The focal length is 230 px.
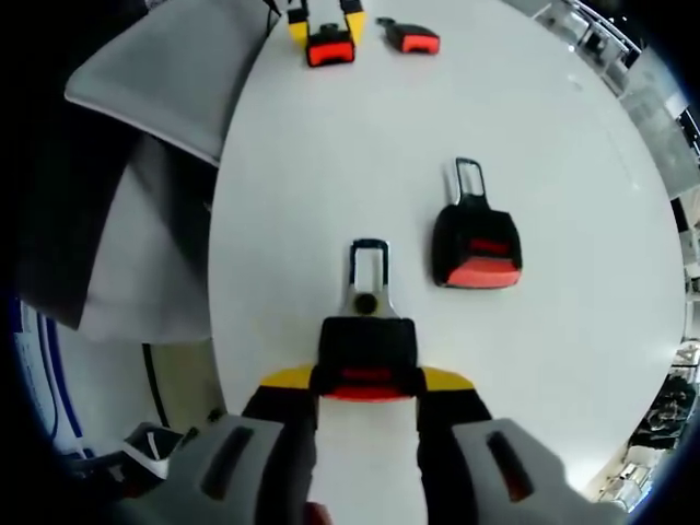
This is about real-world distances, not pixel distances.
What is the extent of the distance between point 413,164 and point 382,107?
0.065 metres

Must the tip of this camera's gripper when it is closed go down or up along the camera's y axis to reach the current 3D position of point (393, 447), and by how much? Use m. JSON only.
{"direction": "down", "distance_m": 0.059}

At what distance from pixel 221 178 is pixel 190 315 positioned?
215 mm

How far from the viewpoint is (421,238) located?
0.141 m

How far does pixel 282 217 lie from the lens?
0.476ft

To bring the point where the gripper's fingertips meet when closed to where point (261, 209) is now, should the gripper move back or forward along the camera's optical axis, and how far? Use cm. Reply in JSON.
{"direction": "forward", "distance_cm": 2.1}

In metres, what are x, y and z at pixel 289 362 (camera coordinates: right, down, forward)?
(-0.043, 0.059, 0.130)

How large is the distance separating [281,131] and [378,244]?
124mm

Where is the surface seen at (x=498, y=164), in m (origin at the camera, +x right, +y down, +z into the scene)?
(0.113, -0.083, 0.150)

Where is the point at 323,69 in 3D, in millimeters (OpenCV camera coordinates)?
(-37, -207, 174)

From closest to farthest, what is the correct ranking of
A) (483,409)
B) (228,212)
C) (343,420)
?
(483,409)
(343,420)
(228,212)

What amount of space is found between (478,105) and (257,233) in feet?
0.753

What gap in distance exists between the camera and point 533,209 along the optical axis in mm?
143

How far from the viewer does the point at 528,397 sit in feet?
0.392

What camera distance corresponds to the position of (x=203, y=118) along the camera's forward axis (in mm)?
147

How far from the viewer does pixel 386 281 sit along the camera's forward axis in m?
0.136

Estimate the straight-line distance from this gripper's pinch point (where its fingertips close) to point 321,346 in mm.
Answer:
32

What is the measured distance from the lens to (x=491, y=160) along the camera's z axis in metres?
0.151

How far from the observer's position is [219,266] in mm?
141

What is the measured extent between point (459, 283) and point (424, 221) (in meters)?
0.047

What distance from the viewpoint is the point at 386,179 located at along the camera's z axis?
0.148 metres

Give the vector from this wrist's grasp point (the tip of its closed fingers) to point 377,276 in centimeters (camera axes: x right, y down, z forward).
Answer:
(0.7, -5.6, 1.2)

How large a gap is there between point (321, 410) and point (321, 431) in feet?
0.055

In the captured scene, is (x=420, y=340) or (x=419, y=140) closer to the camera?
(x=420, y=340)

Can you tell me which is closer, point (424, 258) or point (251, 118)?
point (424, 258)

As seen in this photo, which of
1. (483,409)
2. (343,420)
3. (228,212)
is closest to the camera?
(483,409)

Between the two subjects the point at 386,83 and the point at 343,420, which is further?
the point at 386,83
